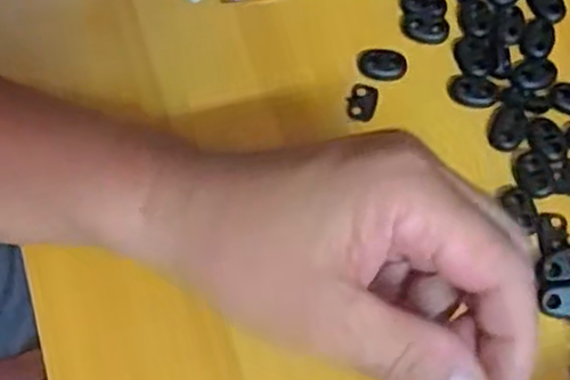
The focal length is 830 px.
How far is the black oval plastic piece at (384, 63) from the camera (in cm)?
38.9
